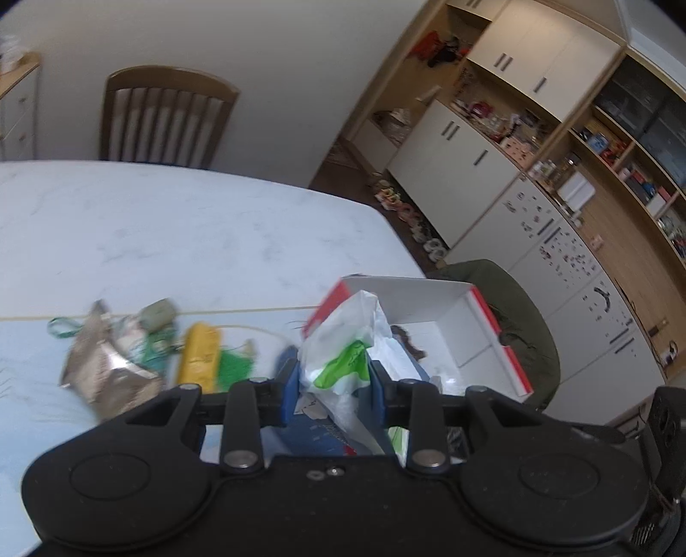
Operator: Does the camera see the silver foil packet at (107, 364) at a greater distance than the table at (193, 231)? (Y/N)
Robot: N.
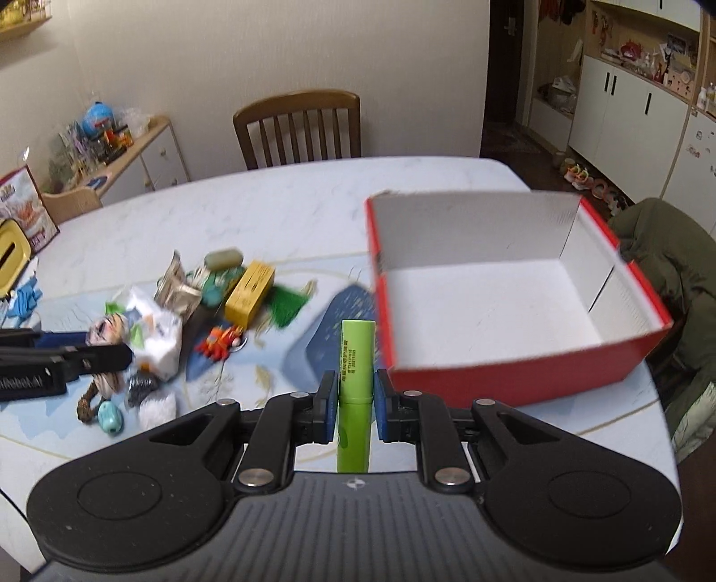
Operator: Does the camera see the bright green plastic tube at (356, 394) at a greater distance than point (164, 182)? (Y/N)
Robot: N.
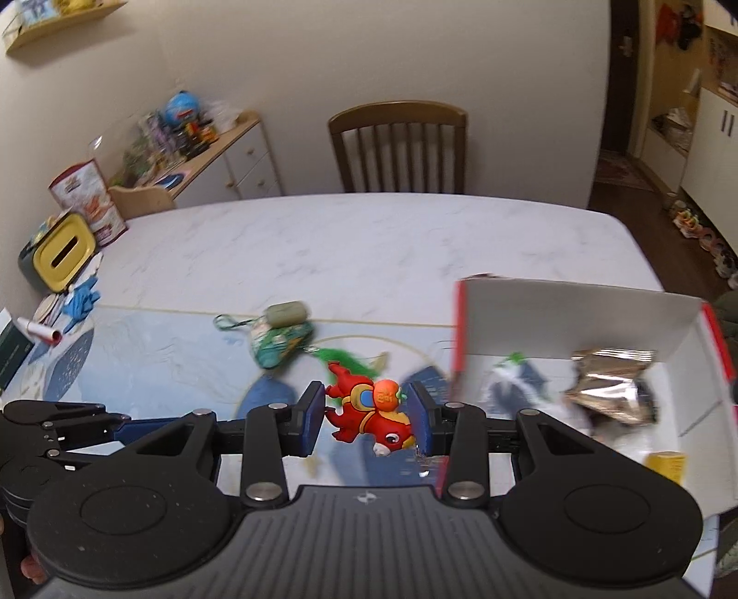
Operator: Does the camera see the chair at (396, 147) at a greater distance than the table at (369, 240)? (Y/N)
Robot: Y.
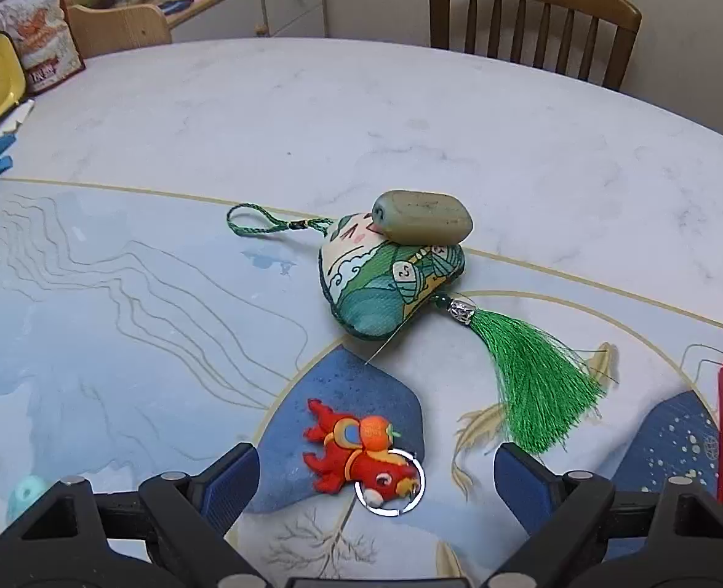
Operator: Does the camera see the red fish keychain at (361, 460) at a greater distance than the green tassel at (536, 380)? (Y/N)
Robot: N.
